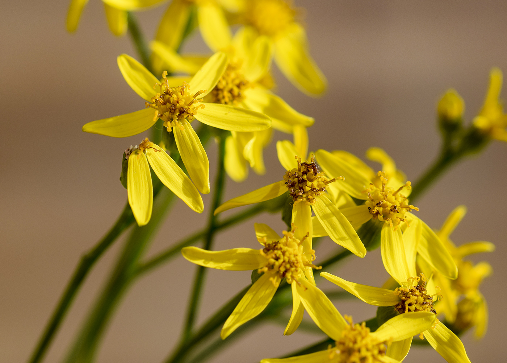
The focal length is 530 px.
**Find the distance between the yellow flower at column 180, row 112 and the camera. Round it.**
6 cm

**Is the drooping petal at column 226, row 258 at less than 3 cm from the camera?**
No

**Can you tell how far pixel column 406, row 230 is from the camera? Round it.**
7 cm

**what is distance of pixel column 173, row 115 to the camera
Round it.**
6 cm

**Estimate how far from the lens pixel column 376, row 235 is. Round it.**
7 cm

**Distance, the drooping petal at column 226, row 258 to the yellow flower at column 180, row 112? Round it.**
2 cm

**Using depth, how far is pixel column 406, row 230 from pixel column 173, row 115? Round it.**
3 cm

